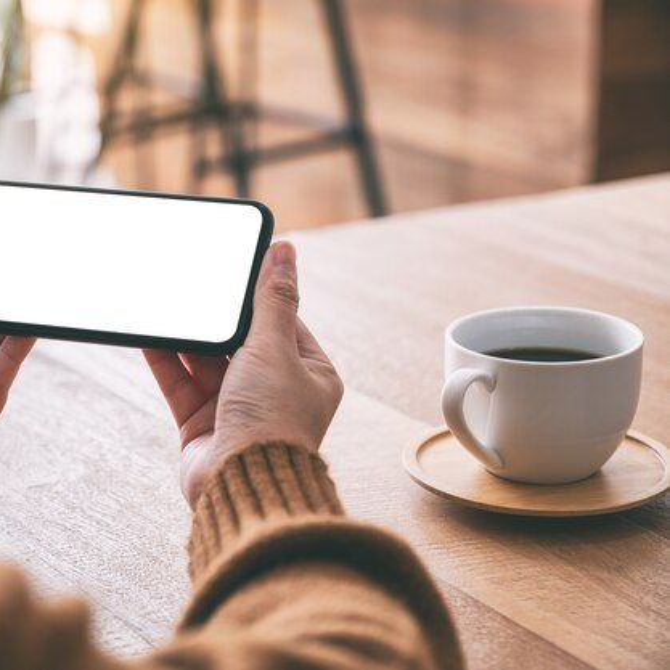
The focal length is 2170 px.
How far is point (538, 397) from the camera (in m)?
0.827
